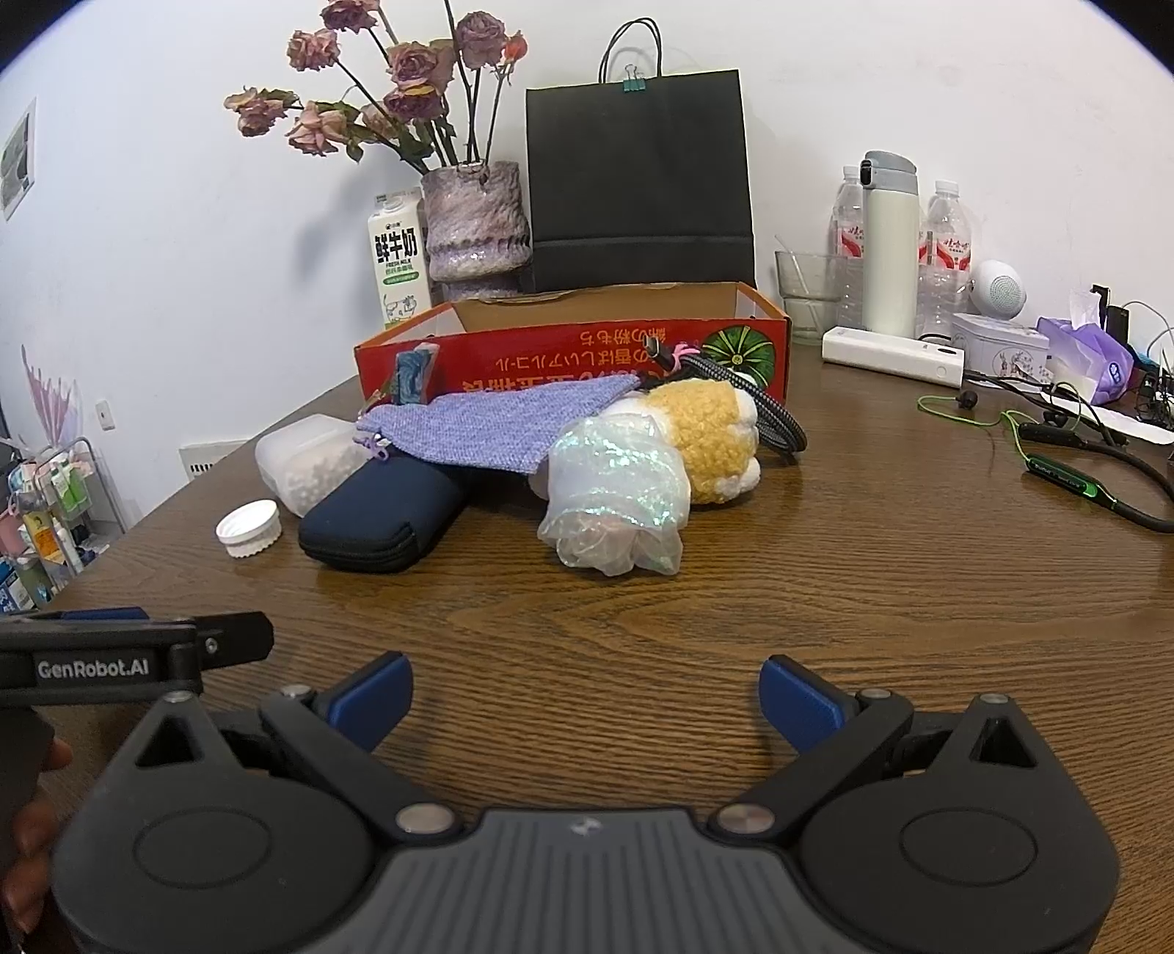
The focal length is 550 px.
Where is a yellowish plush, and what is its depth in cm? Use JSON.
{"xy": [706, 419], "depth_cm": 24.0}
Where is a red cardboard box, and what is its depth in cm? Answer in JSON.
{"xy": [588, 332], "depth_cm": 36.0}
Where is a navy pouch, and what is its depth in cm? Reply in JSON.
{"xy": [393, 508], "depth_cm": 24.7}
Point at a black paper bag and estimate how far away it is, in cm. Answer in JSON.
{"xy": [637, 177], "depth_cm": 51.8}
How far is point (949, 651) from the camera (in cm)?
16.8
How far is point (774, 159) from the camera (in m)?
0.549
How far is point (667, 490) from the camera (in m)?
0.201
